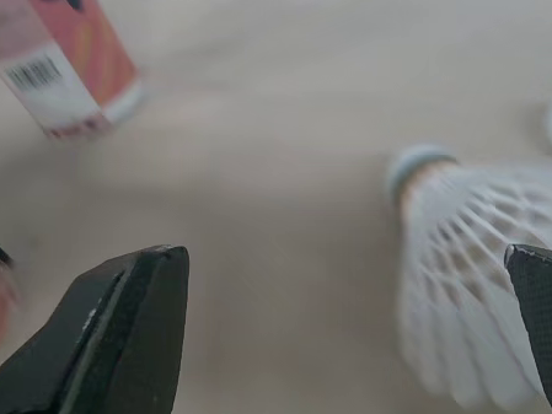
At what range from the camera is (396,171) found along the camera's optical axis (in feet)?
0.579

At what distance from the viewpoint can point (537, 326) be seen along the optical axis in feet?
0.289

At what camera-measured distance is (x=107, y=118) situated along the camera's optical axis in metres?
0.280

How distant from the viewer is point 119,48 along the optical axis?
0.922ft

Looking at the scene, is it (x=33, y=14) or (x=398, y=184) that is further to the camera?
(x=33, y=14)

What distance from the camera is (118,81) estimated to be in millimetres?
279

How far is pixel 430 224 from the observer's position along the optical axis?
0.497ft

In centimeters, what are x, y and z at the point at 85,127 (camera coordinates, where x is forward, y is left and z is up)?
(27.8, 10.8, 4.5)

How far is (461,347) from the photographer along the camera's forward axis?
0.406ft

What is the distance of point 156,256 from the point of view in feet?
0.273

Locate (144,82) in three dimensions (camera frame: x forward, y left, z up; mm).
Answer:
(314, 84, 79)

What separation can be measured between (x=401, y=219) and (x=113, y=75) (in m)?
0.192

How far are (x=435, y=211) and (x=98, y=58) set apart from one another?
0.666 ft

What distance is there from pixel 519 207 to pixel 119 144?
21.4 centimetres

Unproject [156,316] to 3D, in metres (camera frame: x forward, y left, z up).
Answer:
(0.077, 0.019, -0.017)

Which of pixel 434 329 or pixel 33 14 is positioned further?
pixel 33 14

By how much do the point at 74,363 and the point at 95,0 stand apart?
0.260 metres

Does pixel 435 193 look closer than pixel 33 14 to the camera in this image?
Yes

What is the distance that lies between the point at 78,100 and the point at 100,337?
9.24 inches

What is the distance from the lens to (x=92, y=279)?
0.074 m

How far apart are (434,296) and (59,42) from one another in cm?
22.1
